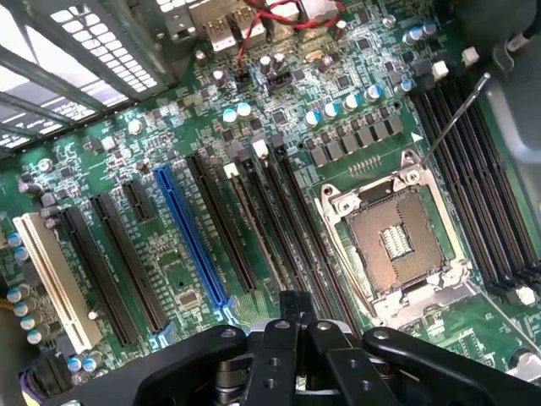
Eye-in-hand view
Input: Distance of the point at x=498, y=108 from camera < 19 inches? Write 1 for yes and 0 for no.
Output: 1
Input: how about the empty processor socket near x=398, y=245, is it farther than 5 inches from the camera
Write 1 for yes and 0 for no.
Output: 1
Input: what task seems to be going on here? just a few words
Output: working on a computer's motherboard
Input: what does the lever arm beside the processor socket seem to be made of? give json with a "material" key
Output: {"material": "metal"}
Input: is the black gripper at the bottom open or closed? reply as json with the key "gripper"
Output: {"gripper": "closed"}
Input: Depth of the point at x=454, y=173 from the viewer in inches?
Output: 8.2 inches
